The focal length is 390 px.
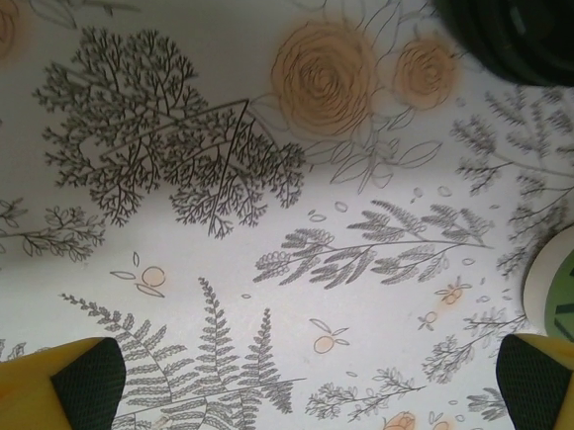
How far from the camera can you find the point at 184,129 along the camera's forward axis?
0.127m

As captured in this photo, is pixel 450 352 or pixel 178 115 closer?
pixel 178 115

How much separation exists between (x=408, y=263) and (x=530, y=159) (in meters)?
0.076

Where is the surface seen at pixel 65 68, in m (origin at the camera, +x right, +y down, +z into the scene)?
(-0.064, -0.043, 0.114)

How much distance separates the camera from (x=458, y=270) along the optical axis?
172mm

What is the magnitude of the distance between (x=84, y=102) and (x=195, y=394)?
4.33 inches

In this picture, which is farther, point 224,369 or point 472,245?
point 472,245

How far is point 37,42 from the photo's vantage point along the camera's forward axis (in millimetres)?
111

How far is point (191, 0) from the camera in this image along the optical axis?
11.9 cm

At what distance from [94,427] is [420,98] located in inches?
5.75

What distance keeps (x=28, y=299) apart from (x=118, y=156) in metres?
0.053

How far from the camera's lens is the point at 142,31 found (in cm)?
11.7

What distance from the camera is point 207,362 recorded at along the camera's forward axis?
0.480 feet

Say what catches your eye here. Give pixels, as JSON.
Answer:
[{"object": "flat black lid", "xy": [535, 25]}]

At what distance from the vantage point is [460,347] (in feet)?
0.598

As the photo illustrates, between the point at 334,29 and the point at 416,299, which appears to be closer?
the point at 334,29

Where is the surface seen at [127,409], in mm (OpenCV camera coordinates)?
(-58, 71, 141)

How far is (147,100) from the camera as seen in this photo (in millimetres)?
122
